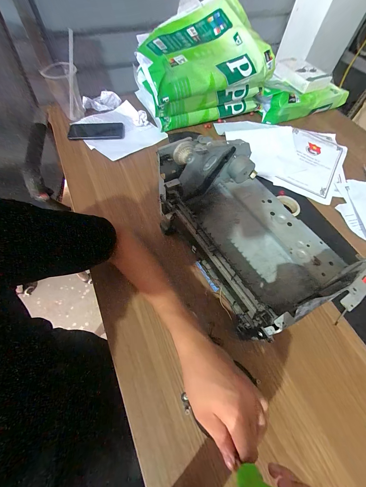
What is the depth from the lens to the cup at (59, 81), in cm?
59.9
